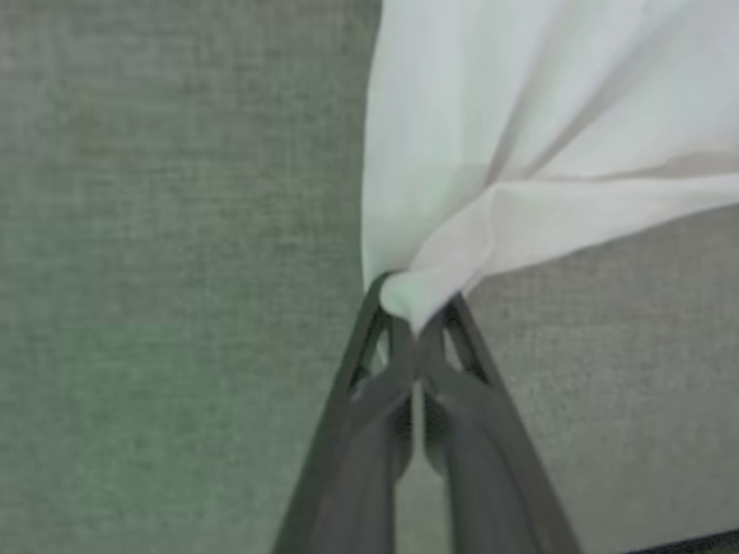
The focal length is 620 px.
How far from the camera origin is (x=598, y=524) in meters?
0.141

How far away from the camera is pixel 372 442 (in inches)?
2.82

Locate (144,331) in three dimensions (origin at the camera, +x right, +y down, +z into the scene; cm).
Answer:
(-3.7, 0.9, 10.9)

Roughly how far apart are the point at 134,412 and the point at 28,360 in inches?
0.75

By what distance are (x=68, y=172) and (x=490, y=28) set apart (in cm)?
7.0

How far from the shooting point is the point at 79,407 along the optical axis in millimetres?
111

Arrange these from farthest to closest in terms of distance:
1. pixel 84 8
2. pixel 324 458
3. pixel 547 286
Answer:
pixel 547 286
pixel 84 8
pixel 324 458

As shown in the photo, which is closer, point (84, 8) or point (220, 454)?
point (84, 8)

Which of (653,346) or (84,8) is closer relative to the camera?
(84,8)

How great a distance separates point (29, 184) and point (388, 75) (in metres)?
0.058

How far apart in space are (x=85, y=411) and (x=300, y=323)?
3.9cm

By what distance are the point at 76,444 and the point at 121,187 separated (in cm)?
4.6

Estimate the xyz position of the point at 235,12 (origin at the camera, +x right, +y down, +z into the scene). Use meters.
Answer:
(-0.020, -0.041, 0.095)

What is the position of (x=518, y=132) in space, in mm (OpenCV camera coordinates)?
(25, -25, 101)

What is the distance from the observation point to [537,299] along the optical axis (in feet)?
0.388

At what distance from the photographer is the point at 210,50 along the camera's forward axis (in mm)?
96

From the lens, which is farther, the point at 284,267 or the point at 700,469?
the point at 700,469

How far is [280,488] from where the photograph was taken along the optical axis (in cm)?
12.3

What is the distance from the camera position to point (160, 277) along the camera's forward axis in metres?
0.106

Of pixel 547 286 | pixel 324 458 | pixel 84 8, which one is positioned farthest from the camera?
pixel 547 286

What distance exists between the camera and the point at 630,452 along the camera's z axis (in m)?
0.133

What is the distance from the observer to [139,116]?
0.098 meters

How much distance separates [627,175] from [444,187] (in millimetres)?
34
